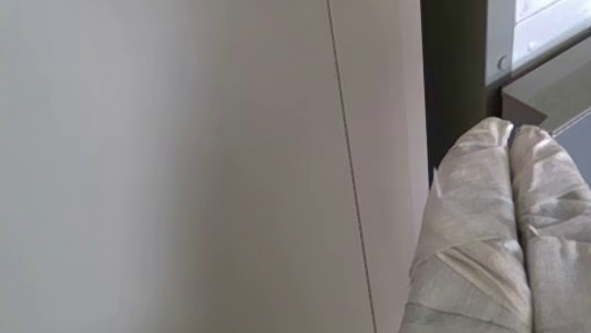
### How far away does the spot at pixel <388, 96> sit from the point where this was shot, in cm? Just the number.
48.3

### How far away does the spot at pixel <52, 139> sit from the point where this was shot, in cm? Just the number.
36.4

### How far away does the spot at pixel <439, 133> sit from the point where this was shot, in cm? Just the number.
55.5

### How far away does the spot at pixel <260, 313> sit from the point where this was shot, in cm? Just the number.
52.1

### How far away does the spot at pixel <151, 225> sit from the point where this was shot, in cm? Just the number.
42.3

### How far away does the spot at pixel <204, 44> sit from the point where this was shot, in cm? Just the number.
38.2

